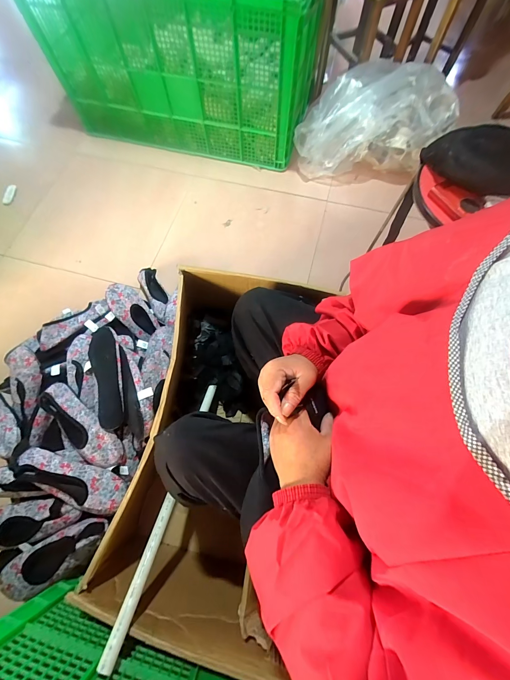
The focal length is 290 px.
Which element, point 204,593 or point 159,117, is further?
point 159,117

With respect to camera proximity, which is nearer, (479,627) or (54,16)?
(479,627)

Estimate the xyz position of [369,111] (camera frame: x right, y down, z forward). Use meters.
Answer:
(0.427, -0.851, 1.066)

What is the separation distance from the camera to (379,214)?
120.5 centimetres

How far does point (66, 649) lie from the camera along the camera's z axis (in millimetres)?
481

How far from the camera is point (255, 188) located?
1249 millimetres

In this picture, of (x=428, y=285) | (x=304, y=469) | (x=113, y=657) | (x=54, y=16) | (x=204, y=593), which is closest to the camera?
(x=428, y=285)

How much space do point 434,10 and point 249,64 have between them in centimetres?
84.6

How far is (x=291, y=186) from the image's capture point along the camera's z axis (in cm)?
125.5

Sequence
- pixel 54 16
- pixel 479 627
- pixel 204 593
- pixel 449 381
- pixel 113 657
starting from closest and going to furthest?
pixel 479 627 < pixel 449 381 < pixel 113 657 < pixel 204 593 < pixel 54 16

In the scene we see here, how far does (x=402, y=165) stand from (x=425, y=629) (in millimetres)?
1442

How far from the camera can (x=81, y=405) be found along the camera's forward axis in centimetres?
72.7

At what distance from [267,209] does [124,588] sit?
4.143ft

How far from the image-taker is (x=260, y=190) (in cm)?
124.4

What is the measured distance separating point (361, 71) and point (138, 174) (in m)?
0.96

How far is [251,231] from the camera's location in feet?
3.91

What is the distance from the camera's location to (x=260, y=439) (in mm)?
425

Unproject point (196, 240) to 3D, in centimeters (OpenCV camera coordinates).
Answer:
(-24.0, -40.6, 117.3)

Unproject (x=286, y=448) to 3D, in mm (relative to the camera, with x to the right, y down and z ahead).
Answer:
(41, 144, 379)

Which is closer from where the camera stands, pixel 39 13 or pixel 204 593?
pixel 204 593

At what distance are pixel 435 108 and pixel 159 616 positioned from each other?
175.1 cm

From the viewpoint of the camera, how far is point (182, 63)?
1055 mm

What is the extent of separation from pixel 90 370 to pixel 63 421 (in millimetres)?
135
